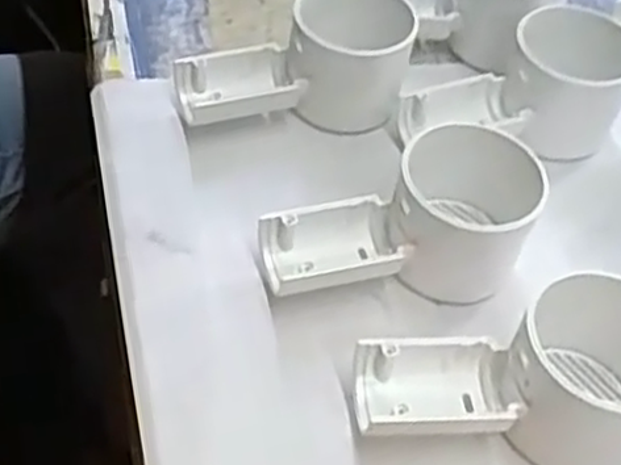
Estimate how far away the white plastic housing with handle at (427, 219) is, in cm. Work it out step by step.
Edge pixels: (260, 219), (531, 230)
Actual size: about 11.4 cm
Size in the image = sqrt((531 - 260)^2 + (230 - 219)^2) = 271 px
Focal length: about 920 px
Distance = focal length * actual size / size in the image = 920 * 11.4 / 271 = 38.7 cm
